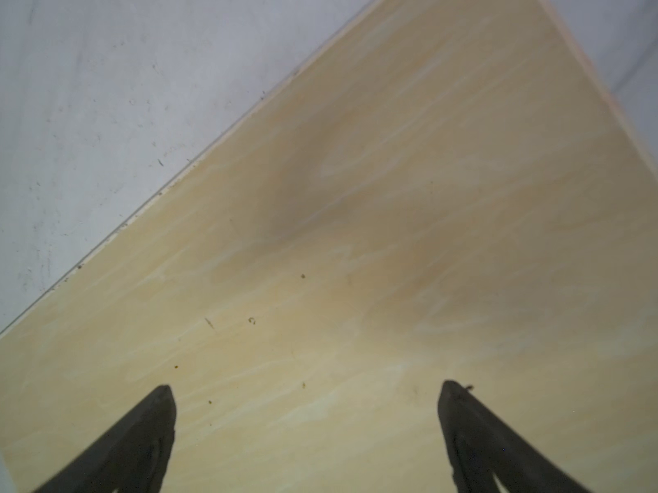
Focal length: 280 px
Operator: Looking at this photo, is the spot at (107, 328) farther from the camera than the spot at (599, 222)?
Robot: Yes.
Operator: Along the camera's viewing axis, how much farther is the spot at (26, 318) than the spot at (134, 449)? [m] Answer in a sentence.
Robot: In this image, the spot at (26, 318) is behind the spot at (134, 449) by roughly 0.127 m.
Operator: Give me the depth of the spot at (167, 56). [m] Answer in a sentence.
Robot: The distance between the lens and the spot at (167, 56) is 0.152 m.
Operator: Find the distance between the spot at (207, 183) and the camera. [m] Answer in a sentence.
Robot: The camera's distance to the spot at (207, 183) comes out to 0.152 m.
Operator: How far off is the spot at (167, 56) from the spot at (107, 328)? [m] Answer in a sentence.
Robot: In the real scene, the spot at (107, 328) and the spot at (167, 56) are separated by 0.171 m, point to point.
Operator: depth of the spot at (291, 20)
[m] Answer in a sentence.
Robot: Measured from the camera, the spot at (291, 20) is 0.136 m away.
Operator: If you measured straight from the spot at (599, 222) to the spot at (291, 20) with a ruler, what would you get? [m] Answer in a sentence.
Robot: The distance separating the spot at (599, 222) and the spot at (291, 20) is roughly 0.160 m.
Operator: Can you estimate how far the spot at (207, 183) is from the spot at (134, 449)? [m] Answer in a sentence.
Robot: The estimated distance from the spot at (207, 183) to the spot at (134, 449) is 0.119 m.
